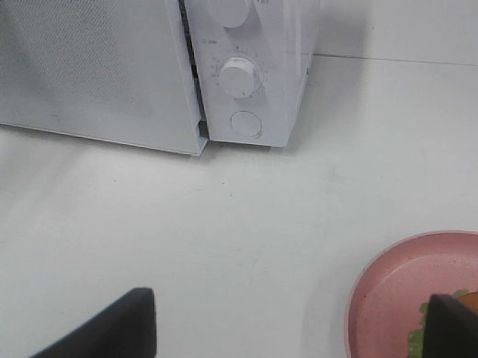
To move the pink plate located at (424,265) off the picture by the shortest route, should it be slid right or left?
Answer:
right
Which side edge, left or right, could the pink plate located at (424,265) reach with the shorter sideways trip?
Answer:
right
